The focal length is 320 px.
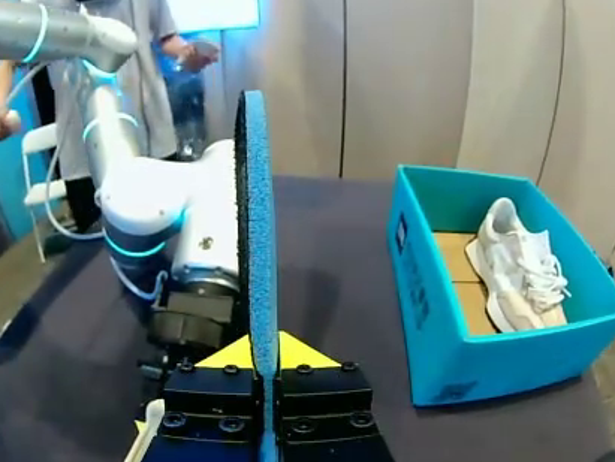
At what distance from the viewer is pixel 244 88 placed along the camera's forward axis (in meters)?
1.741

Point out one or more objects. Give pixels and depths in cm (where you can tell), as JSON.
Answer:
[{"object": "teal box", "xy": [451, 352], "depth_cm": 26.2}, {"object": "insole", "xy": [256, 226]}]

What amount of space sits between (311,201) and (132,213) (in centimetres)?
45.3

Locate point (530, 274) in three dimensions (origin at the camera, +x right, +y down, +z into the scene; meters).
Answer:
(0.324, 0.065, 0.370)

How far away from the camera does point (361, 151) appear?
1796 millimetres

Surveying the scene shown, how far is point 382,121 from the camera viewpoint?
1650 millimetres

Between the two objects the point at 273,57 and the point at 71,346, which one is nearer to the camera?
the point at 71,346

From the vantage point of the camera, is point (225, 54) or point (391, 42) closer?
point (391, 42)

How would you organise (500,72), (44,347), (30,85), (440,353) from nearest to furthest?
(440,353) → (44,347) → (500,72) → (30,85)

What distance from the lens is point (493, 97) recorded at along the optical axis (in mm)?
1375

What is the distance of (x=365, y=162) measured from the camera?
1.828 meters

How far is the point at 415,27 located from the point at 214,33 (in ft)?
3.735

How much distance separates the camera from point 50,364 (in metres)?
0.313

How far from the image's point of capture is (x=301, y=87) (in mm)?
1667

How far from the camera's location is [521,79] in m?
1.324

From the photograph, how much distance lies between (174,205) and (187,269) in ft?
0.283

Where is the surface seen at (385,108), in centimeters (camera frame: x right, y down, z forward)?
(43.9, -66.2, 160.0)

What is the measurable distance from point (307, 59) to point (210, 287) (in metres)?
1.618
